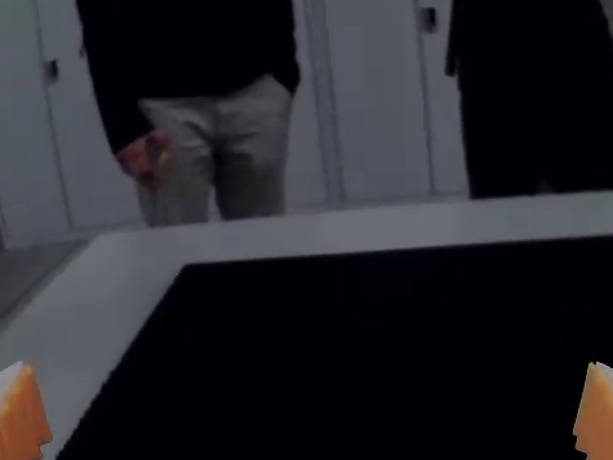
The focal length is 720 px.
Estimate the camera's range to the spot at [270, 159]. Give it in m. 1.650 meters
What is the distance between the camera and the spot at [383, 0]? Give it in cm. 336.7 centimeters
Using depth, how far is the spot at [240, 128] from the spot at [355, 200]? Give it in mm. 2198 millimeters
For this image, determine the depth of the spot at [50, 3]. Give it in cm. 348.3 centimeters
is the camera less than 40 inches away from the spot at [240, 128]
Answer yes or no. No
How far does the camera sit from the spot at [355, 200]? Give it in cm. 375.1 centimeters
